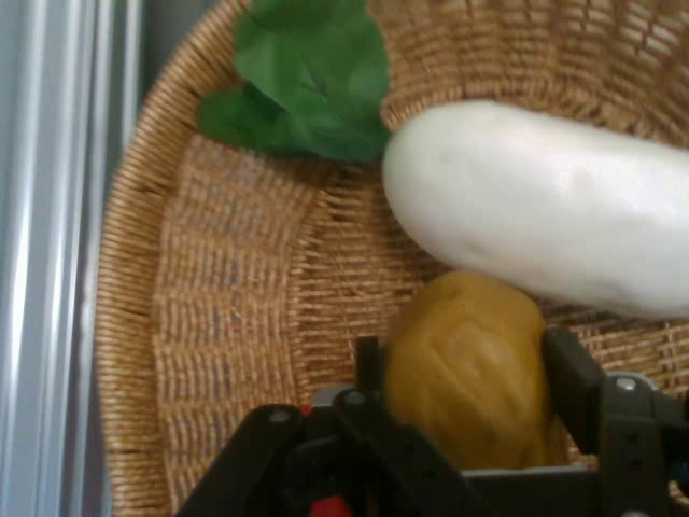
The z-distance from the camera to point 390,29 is 264mm.
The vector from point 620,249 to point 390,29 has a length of 129mm.
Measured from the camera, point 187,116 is 248mm away.
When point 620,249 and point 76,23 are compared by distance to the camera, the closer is point 620,249.
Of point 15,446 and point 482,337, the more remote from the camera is point 15,446.
